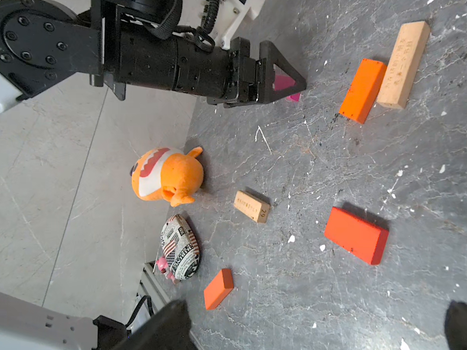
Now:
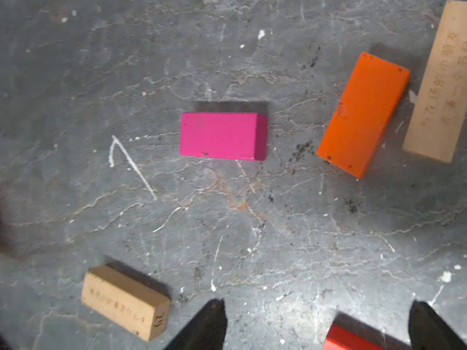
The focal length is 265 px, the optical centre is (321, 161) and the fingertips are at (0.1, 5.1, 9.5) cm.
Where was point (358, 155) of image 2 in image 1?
[356, 109]
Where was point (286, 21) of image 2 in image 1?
[336, 53]
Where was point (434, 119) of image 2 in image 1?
[391, 83]
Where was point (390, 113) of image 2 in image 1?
[374, 86]
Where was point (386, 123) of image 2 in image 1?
[371, 91]
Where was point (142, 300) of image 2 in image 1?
[257, 201]
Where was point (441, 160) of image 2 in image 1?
[399, 107]
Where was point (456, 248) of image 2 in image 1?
[406, 155]
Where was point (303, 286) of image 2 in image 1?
[330, 189]
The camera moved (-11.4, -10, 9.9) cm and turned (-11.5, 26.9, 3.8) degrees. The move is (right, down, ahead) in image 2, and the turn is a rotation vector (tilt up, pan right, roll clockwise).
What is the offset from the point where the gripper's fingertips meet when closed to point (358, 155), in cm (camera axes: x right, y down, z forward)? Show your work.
Same point in image 1: (356, 109)
Lens distortion: small
Without the rotation = (356, 109) rotated by (11.5, -26.9, -3.8) degrees = (219, 47)
Shift in x = 219 − 358 = -139 px
Pixels from centre = 219 − 321 = -102 px
Depth = (focal length × move right − pixels from centre × move ahead) ÷ shift = (265 × (-11.4) − (-102) × 9.9) ÷ (-139) = (-3021 − (-1009.8)) ÷ (-139) = -2011.2 ÷ (-139) = 14.5 cm
Right of the camera = (x − centre x) × depth ÷ focal length = (358 − 321) × 14.5 ÷ 265 = 2.0 cm
Down from the camera = (y − centre y) × depth ÷ focal length = (155 − 161) × 14.5 ÷ 265 = -0.3 cm
From the fingertips = (right, down, depth) − fingertips = (2.0, -0.3, 14.5) − (0.1, 5.1, 9.5) = (1.9, -5.4, 5.0) cm
Between the fingers? no
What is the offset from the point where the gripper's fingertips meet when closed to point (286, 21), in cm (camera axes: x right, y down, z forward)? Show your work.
Same point in image 1: (336, 53)
Lens distortion: small
Without the rotation = (336, 53) rotated by (11.5, -26.9, -3.8) degrees = (187, -29)
Shift in x = 187 − 286 = -99 px
Pixels from centre = 187 − 321 = -134 px
Depth = (focal length × move right − pixels from centre × move ahead) ÷ shift = (265 × (-11.4) − (-134) × 9.9) ÷ (-99) = (-3021 − (-1326.6)) ÷ (-99) = -1694.4 ÷ (-99) = 17.1 cm
Right of the camera ≈ -2.2 cm
Down from the camera ≈ -8.5 cm
From the fingertips = (right, down, depth) − fingertips = (-2.2, -8.5, 17.1) − (0.1, 5.1, 9.5) = (-2.3, -13.6, 7.6) cm
Between the fingers? no
